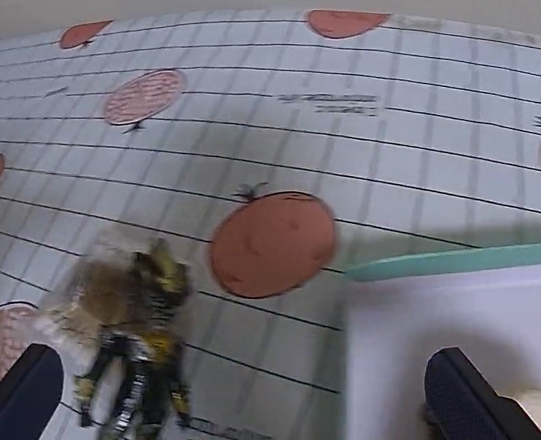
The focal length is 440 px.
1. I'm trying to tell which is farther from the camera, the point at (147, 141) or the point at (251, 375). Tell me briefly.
The point at (147, 141) sits farther back.
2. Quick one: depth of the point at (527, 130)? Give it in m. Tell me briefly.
That's 0.236 meters.
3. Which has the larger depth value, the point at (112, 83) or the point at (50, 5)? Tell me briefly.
Farther: the point at (50, 5)
